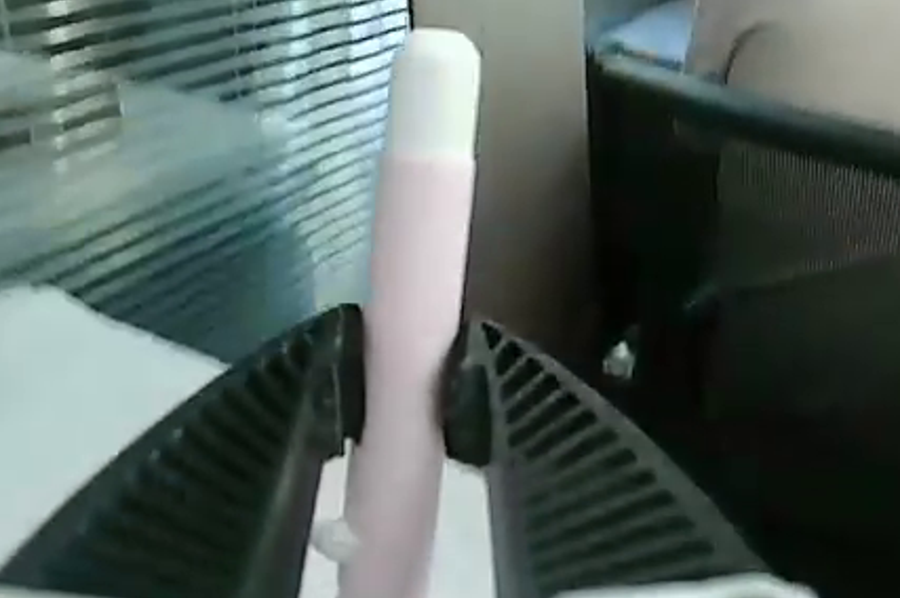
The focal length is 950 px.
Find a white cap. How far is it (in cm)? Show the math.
Position in the image: (437, 68)
Edges: (429, 155), (440, 31)
Size in the image = √((440 - 429)² + (155 - 31)²) = 124 px
Real size ≈ 1.7 cm
Depth = focal length · real size / size in the image = 950 · 1.7 / 124 = 13.0 cm
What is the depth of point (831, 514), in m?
0.764
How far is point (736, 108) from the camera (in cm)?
68.4
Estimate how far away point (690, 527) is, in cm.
9.1
